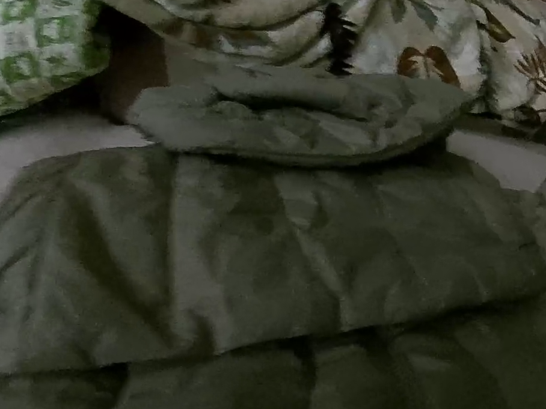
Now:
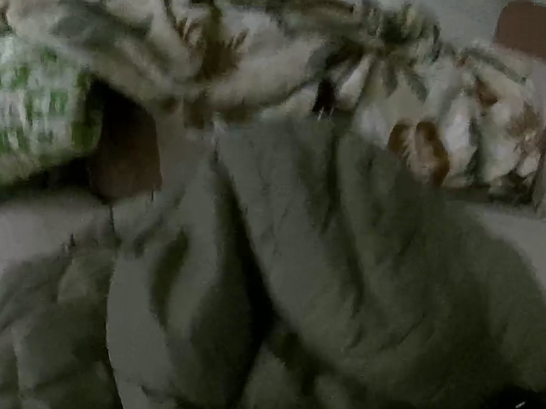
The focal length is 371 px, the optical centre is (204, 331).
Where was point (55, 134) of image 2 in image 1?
[65, 57]
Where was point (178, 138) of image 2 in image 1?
[187, 57]
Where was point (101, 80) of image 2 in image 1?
[109, 5]
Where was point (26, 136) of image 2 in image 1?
[37, 60]
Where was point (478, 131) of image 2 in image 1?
[489, 61]
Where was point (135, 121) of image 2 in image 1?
[144, 42]
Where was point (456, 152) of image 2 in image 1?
[466, 79]
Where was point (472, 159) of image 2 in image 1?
[483, 86]
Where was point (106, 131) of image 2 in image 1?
[115, 53]
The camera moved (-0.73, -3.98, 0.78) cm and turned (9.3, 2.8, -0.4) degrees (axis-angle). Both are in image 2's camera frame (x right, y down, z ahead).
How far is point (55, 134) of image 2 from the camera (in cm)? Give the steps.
Same point in image 1: (65, 57)
Lens distortion: too large to triangulate
Estimated depth ≈ 33.0 cm
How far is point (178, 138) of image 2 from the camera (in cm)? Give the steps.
Same point in image 1: (187, 57)
Lens distortion: too large to triangulate
Estimated depth ≈ 42.0 cm
